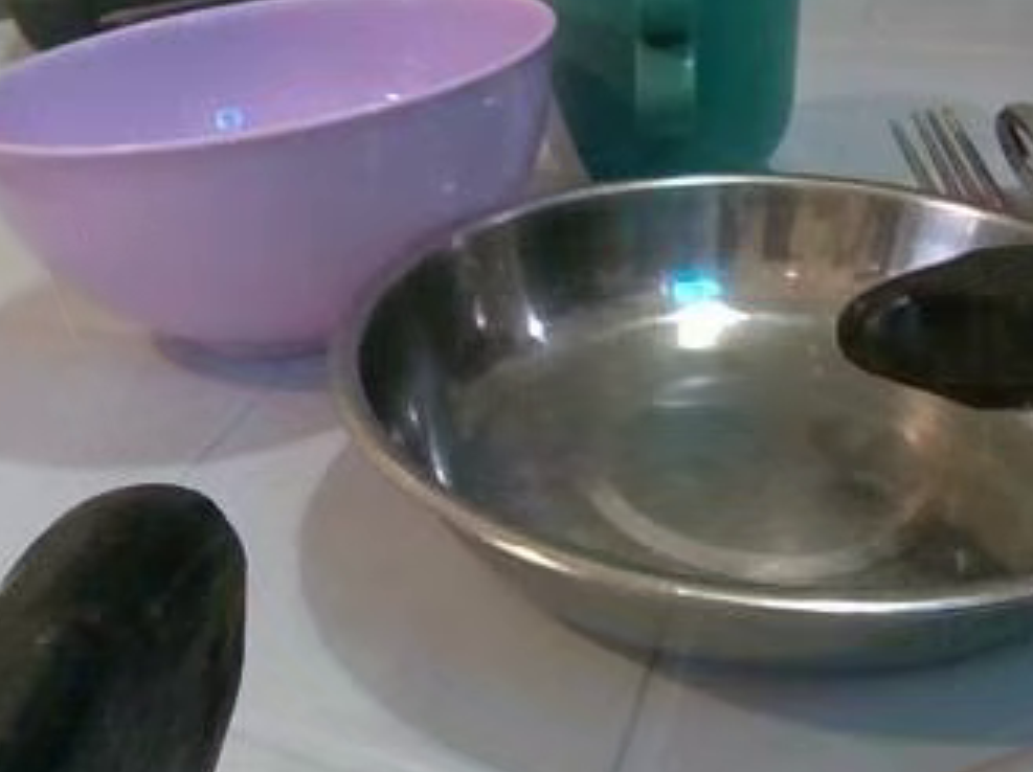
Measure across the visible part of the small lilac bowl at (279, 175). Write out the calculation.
Actual span: about 12.0 cm
Opposite edges: (11, 223), (542, 128)
Span in the image = sqrt((542 - 11)^2 + (223 - 128)^2) = 539 px
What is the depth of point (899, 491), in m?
0.247
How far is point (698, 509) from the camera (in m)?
0.247
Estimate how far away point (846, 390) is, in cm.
27.3
